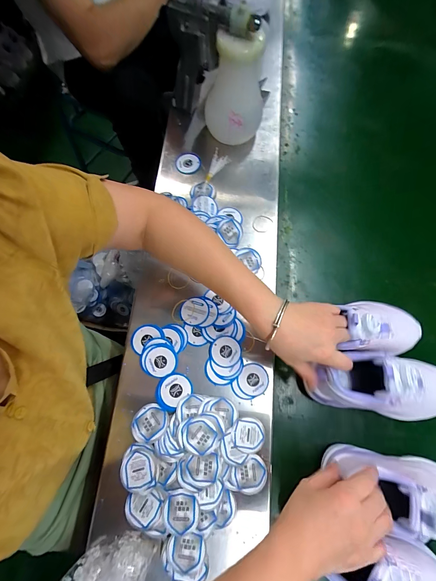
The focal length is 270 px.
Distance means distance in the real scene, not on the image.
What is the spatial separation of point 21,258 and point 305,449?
1.457 ft

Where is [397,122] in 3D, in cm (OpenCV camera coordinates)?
(37.6, -35.1, 56.1)

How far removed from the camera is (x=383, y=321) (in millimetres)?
398

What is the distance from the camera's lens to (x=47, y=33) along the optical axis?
0.570 meters

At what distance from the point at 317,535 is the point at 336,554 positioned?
2.4 cm

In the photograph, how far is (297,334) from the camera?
1.026ft

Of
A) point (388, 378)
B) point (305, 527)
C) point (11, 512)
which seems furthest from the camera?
point (388, 378)

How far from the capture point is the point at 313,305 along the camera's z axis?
0.345m

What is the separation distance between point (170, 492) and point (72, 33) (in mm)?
792

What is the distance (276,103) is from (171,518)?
71.2cm

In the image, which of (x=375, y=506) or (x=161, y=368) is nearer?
(x=375, y=506)

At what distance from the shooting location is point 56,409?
1.036 feet

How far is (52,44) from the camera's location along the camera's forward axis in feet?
1.937

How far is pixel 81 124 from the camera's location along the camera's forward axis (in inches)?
42.06

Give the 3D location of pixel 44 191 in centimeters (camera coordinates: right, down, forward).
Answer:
(-15.3, -8.7, 23.6)

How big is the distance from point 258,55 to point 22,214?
0.388 meters

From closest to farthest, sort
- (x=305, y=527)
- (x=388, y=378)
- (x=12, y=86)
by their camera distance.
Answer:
(x=305, y=527)
(x=388, y=378)
(x=12, y=86)

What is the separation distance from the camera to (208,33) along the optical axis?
379 mm

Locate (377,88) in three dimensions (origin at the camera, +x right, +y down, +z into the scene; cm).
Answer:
(30.9, -39.2, 51.9)

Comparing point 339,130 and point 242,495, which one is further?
point 339,130

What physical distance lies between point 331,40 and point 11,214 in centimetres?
73.6

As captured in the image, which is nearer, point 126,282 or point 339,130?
point 339,130

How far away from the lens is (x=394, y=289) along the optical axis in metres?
0.476
